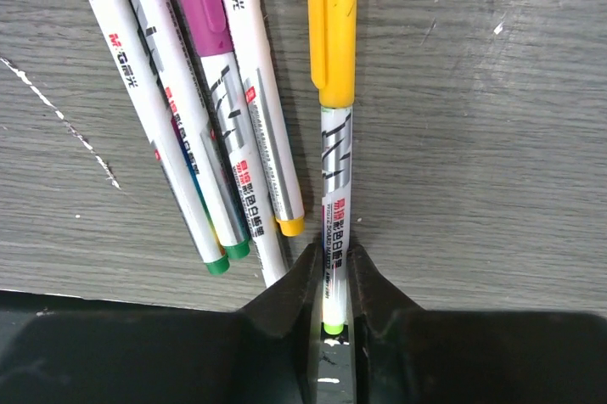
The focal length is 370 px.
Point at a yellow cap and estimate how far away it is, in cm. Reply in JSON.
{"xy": [291, 227], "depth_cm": 13.5}
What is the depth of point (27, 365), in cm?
3.2
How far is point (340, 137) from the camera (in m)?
0.116
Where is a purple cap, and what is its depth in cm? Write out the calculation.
Position in the image: (211, 47)
Edge pixels: (190, 29), (226, 21)
Size in pixels = √((226 - 190)² + (29 - 21)²) = 37 px
Real size ≈ 1.1 cm
Distance from the camera = focal length × real size / size in pixels = 370 × 1.1 / 37 = 11.0 cm
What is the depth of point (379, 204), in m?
0.139
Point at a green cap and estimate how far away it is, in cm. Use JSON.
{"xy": [236, 250], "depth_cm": 14.2}
